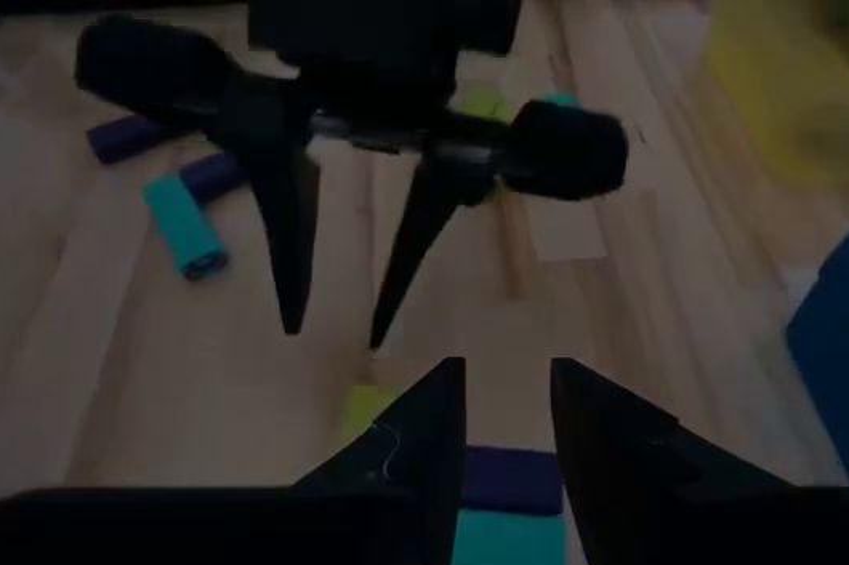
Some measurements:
A point further along the ray from the purple block seen at <513, 477> past the purple bar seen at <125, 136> lies on which side of the purple bar, right or left?
Answer: left
With depth measured from the camera, does `depth(the purple bar) > depth(the purple block seen at <513, 477>)` hold?
Answer: yes
To move the purple bar to the centre of the picture, should it be slid left or right?
Answer: right
Would a line sliding down from the top of the photo reach the purple block seen at <513, 477> before the purple bar?
Answer: no
In a depth map coloured red for near and blue for far, would the purple bar be redder than the purple block seen at <513, 477>?
Answer: no
Scanning the photo from top to bottom, do you reach the purple bar after the purple block seen at <513, 477>?
Answer: no
